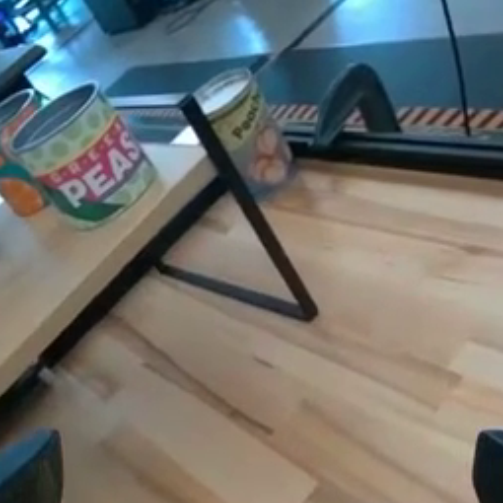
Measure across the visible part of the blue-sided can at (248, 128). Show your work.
True size ≈ 11.4 cm
Opposite edges: (218, 75), (281, 186)
Apparent size = sqrt((281 - 218)^2 + (186 - 75)^2) = 128 px
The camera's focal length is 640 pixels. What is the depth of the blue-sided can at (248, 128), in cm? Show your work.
Distance = focal length * true size / apparent size = 640 * 11.4 / 128 = 57.0 cm
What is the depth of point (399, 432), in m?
0.359
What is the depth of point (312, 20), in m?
3.159
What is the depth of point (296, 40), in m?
3.080
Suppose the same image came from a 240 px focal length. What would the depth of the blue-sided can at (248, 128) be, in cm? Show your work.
Distance = focal length * true size / apparent size = 240 * 11.4 / 128 = 21.4 cm
